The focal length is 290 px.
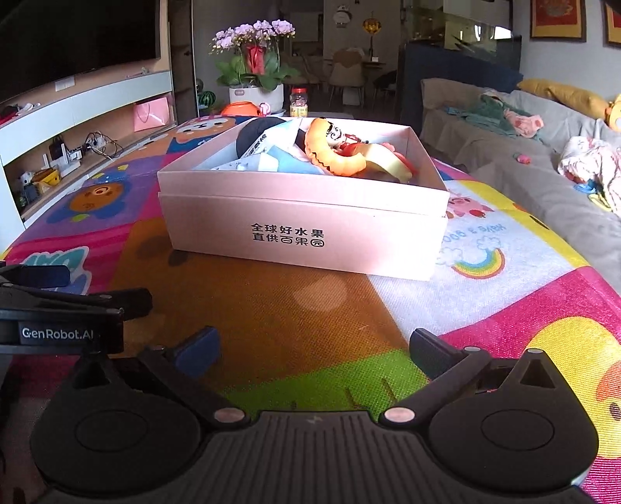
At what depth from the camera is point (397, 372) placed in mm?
137

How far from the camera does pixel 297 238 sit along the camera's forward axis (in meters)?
0.187

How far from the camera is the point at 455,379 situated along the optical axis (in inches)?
2.68

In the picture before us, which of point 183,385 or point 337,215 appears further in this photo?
point 337,215

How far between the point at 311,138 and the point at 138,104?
2.505 metres

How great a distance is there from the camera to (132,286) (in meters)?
0.183

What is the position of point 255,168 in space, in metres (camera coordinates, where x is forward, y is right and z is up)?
(0.196, -0.042, 0.067)

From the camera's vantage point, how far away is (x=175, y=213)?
0.196 meters

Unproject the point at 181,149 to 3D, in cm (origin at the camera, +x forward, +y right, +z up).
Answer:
(41.3, -21.6, 18.4)

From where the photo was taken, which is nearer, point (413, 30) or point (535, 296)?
point (535, 296)

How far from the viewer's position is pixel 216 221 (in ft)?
0.630

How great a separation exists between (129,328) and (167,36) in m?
2.783

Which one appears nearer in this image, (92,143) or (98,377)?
(98,377)

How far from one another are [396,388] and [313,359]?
0.045m

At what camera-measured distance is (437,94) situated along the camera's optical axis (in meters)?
1.567

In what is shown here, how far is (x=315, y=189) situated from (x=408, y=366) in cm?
11.2

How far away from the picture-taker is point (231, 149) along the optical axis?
0.275m

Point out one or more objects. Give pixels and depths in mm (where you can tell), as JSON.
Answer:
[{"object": "sofa", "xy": [543, 132], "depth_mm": 1103}, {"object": "orange bowl", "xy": [243, 109]}, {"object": "pale pink cardboard box", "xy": [303, 229], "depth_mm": 182}, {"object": "colourful cartoon mat", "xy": [295, 306], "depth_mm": 174}, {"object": "blue-and-white packet", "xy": [264, 155], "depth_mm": 197}, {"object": "jar", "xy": [299, 102], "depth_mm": 1161}]
